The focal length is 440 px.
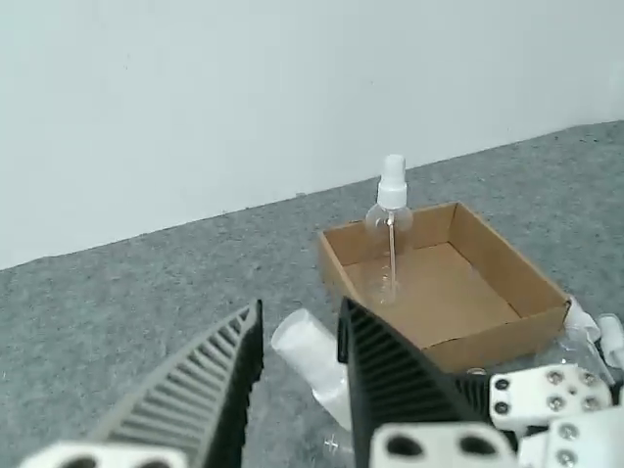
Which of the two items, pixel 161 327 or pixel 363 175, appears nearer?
pixel 161 327

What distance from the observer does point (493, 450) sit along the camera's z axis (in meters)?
0.071

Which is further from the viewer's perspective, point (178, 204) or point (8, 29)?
point (178, 204)

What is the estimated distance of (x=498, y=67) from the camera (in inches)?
24.39

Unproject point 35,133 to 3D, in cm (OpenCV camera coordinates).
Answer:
(-27.9, -10.1, 44.7)

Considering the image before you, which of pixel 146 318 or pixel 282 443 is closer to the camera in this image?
pixel 282 443

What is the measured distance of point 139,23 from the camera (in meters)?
0.441

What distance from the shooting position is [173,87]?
480 millimetres

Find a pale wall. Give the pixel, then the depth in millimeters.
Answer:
[244, 87], 511 millimeters

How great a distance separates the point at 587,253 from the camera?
0.486m

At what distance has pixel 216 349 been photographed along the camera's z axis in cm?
10.3

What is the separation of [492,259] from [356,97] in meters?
0.262

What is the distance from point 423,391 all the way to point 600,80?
0.793 meters

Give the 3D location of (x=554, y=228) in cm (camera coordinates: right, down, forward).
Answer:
(28.2, -0.6, 51.8)

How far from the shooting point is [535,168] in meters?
0.607

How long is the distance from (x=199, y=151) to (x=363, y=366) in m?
0.467

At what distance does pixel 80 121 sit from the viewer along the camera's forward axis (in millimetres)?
460

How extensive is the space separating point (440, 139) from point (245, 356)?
1.990 ft
